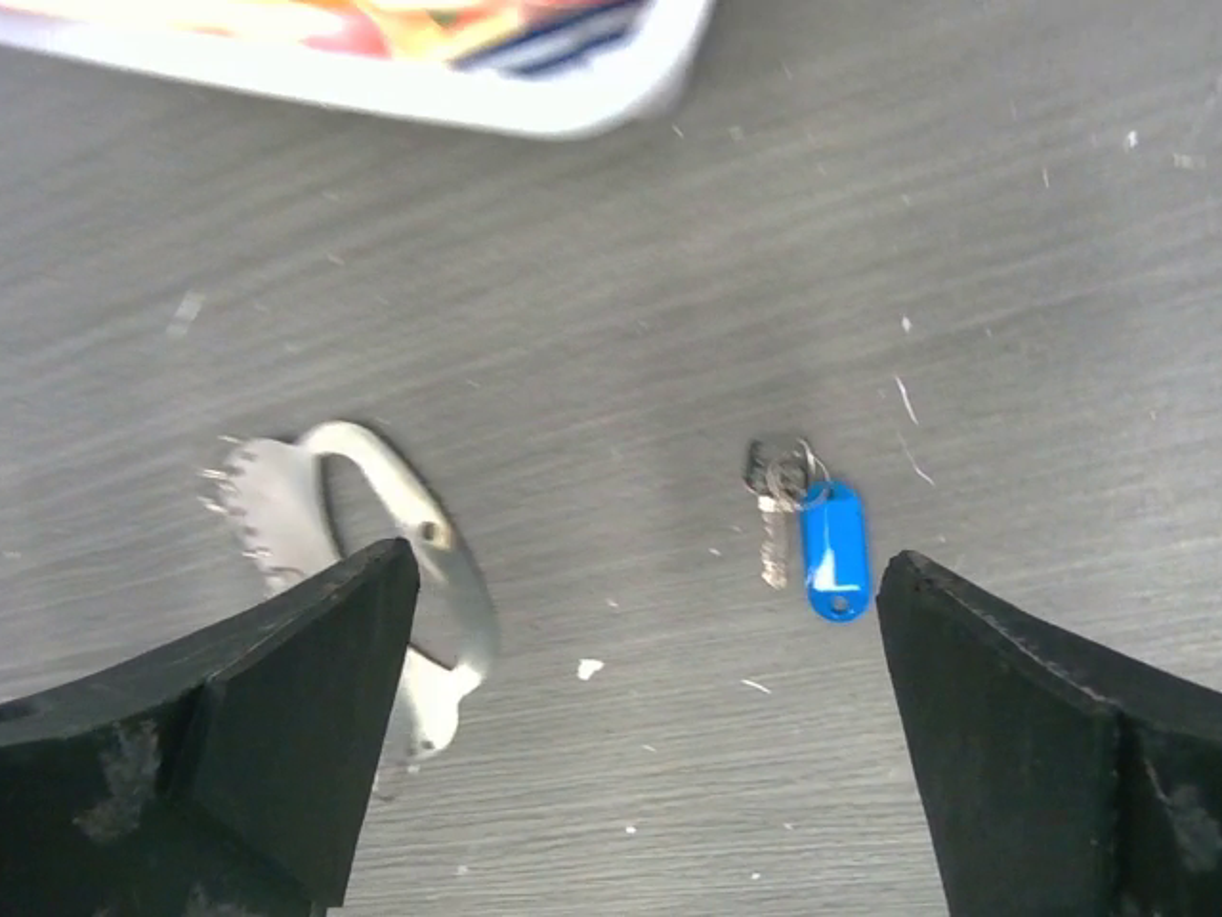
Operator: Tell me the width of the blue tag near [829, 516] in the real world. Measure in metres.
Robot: 0.021 metres
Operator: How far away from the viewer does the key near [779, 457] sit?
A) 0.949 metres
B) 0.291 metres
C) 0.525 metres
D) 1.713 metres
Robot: B
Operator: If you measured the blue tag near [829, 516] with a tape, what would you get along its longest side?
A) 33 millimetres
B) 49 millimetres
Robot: B
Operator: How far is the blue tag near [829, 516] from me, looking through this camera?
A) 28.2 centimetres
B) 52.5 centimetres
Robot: A
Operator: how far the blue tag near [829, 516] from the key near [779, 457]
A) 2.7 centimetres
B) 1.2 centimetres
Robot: A
